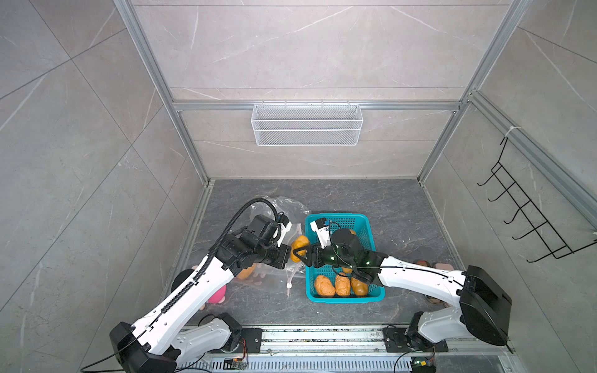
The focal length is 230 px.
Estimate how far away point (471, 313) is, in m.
0.423
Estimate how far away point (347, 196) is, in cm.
116.0
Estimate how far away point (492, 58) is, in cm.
79.8
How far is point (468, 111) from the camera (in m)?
0.939
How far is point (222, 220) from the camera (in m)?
1.068
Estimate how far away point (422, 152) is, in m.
1.147
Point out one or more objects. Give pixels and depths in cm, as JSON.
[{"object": "black wire hook rack", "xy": [502, 174], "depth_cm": 78.8}, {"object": "metal base rail", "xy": [282, 349], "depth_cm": 74.3}]
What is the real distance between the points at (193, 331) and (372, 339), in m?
0.565
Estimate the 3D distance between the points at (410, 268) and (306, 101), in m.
0.729
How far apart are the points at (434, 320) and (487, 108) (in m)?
0.741
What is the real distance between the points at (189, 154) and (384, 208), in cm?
98.2
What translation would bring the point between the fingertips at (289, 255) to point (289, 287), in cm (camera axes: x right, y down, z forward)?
0.0, 9.9, -1.1
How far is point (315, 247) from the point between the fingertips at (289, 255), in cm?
10.5
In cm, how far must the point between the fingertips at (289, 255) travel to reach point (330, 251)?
13.7
